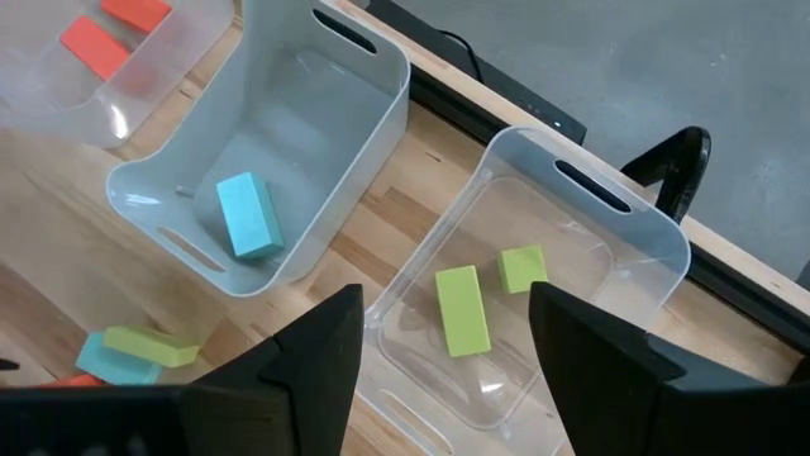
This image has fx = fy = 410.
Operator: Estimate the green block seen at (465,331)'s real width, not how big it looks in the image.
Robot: 2.8 cm.
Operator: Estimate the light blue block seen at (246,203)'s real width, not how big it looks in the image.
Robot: 3.6 cm.
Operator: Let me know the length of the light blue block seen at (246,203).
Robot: 6.5 cm.
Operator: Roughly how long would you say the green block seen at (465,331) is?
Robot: 6.0 cm.
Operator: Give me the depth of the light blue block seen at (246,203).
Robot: 31.4 cm.
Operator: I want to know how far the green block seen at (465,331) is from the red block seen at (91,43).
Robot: 38.8 cm.
